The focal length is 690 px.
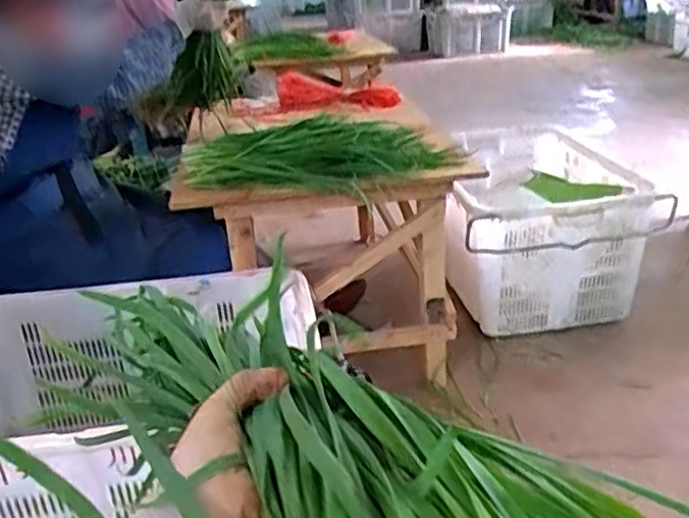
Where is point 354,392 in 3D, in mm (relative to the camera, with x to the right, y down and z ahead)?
(5, 62, 321)

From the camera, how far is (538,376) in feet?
5.447

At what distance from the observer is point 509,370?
66.91 inches

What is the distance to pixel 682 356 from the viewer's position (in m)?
1.673

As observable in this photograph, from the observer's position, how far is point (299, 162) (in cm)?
143.2

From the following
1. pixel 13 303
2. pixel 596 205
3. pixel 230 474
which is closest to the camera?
pixel 230 474

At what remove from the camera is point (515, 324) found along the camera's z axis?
1829 mm

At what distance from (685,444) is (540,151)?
1.196 meters

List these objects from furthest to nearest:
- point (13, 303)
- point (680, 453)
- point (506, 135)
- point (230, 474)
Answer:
point (506, 135), point (680, 453), point (13, 303), point (230, 474)

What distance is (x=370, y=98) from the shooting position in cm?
212.8

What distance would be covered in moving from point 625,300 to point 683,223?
91.7cm

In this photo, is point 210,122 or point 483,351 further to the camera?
point 210,122

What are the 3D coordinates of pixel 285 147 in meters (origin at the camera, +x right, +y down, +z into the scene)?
(-0.120, -0.228, 1.404)

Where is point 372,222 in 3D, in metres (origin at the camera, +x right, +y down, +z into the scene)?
(0.102, -0.131, 2.493)

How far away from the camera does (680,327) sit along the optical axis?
1.799 metres

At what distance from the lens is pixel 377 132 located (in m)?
1.439

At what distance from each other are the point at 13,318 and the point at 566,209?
1239 mm

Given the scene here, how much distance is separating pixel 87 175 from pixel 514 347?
111.1cm

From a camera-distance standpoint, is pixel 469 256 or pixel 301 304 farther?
pixel 469 256

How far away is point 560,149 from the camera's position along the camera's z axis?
2.266 meters

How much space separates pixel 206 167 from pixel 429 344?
2.021 feet

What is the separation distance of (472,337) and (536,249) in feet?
0.929

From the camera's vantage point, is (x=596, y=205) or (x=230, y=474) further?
(x=596, y=205)
